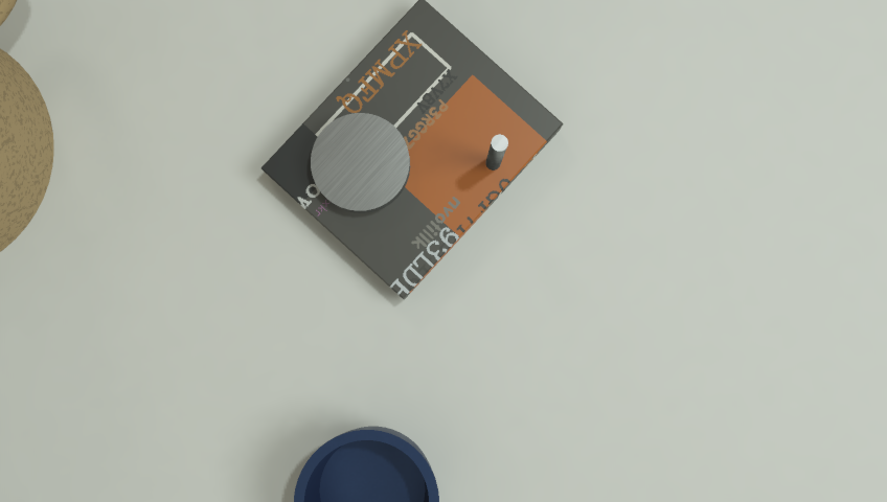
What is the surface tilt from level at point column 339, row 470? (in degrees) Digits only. 0
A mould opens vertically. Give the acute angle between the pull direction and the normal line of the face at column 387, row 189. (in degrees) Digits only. 0
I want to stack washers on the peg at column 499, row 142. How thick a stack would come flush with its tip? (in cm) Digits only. 3
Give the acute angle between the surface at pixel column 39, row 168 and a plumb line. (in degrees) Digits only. 1
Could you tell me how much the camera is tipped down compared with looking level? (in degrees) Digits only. 86
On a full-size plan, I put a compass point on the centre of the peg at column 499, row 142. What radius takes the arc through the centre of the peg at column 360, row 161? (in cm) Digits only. 4
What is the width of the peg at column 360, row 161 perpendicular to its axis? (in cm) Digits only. 3
